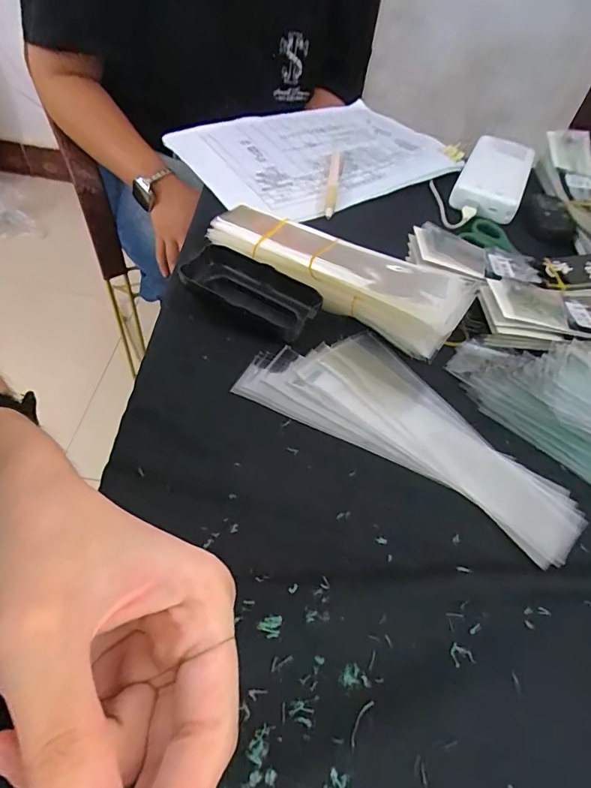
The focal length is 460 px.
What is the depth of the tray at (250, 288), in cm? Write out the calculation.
Opposite edges: (186, 263), (307, 324)
Actual size: about 10.9 cm
Apparent size = sqrt((307 - 186)^2 + (324 - 263)^2) = 136 px
Distance from the camera = focal length * actual size / apparent size = 460 * 10.9 / 136 = 36.9 cm
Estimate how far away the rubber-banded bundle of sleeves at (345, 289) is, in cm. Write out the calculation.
Opposite edges: (206, 236), (461, 320)
Actual size: about 21.3 cm
Apparent size = sqrt((461 - 206)^2 + (320 - 236)^2) = 268 px
Distance from the camera = focal length * actual size / apparent size = 460 * 21.3 / 268 = 36.6 cm
